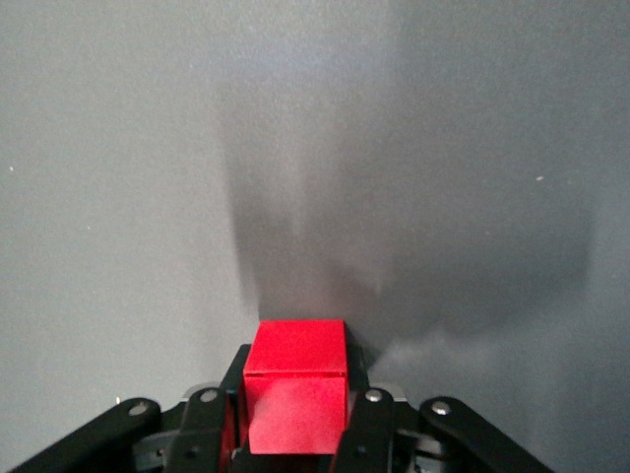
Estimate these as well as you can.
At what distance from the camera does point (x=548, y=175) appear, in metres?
0.135
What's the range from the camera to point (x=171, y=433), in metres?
0.107
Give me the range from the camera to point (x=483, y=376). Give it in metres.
0.156
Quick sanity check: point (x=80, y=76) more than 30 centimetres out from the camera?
nope
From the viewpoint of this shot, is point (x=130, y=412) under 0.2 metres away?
yep
